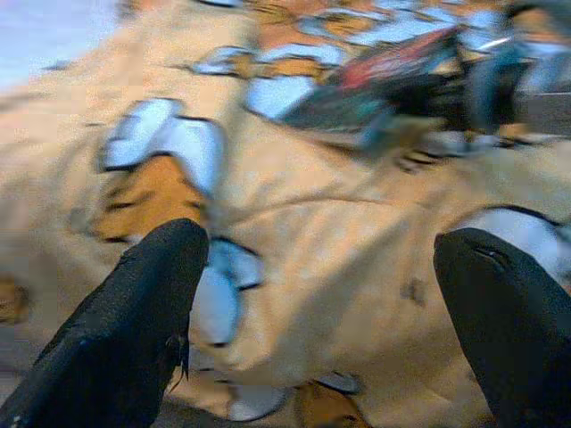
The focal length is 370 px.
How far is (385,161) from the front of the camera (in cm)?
37.6

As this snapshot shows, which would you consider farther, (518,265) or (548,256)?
(548,256)

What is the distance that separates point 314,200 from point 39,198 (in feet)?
0.979

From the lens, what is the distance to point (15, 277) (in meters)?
0.440

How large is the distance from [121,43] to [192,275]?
562 mm

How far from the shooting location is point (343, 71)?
434 millimetres

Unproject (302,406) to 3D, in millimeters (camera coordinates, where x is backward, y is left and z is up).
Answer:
(-494, -16, -256)

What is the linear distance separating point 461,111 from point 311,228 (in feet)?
0.547

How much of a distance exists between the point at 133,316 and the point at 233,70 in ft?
1.467

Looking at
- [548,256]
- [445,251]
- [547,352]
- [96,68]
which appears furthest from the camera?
[96,68]

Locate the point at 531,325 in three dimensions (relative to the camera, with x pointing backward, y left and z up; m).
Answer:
(-0.065, -0.043, -0.019)

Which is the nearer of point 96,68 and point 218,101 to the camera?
point 218,101

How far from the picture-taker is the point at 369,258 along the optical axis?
0.341 meters

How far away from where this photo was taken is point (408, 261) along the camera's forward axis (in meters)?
0.341

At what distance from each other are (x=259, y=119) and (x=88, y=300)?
38.9cm

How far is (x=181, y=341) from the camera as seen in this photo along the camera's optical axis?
8.4cm

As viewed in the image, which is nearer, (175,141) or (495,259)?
(495,259)

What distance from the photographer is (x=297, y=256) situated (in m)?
0.347

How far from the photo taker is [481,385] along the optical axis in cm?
7.9

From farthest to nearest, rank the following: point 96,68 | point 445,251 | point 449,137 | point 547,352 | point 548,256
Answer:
point 96,68
point 449,137
point 548,256
point 445,251
point 547,352

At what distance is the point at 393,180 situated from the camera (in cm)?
36.3

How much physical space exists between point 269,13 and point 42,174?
52.1cm

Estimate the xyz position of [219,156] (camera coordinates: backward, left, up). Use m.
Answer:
(-0.365, 0.070, 0.061)
